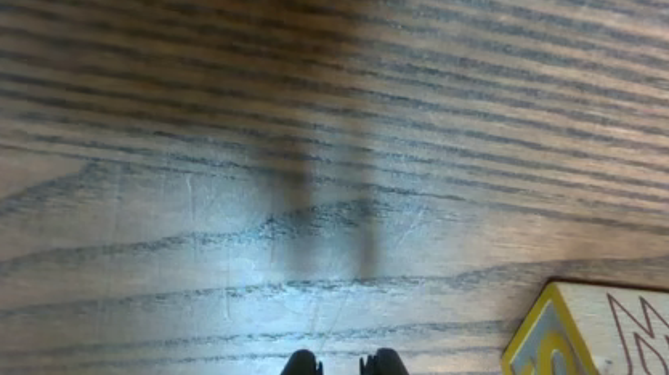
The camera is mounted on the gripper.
(1) Pixel column 332, row 92 nearer to the lens than pixel column 570, row 266? True or false?
Solution: true
(2) Could you estimate how far pixel column 578, row 215 is from the camera? A rough figure will do. Answer in a sentence.
Solution: Pixel column 578, row 215 appears at a camera distance of 10 cm.
(3) I'd like the distance from the camera to pixel column 597, row 234. A rough figure will do. Answer in a sentence.
Solution: Pixel column 597, row 234 appears at a camera distance of 10 cm.
(4) Please report the distance between the lens and pixel column 496, row 266. A rough figure will do. Answer in a sentence.
Solution: Measured from the camera, pixel column 496, row 266 is 10 cm away.
(5) what is distance between pixel column 570, row 266 and pixel column 154, row 284
A rough figure will do. Answer in a sentence.
Solution: Pixel column 570, row 266 and pixel column 154, row 284 are 8 cm apart.
(6) What depth would a depth sensor at the camera report for pixel column 154, row 284? A rough figure will do. Answer in a sentence.
Solution: Along the camera's viewing axis, pixel column 154, row 284 is 10 cm out.
(7) So is pixel column 482, row 348 further from the camera than 7 cm, would you say? True or false?
Solution: true
(8) Quick check: how far is pixel column 597, row 234 from pixel column 332, row 92? A rough figure will do. Answer in a sentence.
Solution: Measured point to point, pixel column 597, row 234 and pixel column 332, row 92 are 6 cm apart.
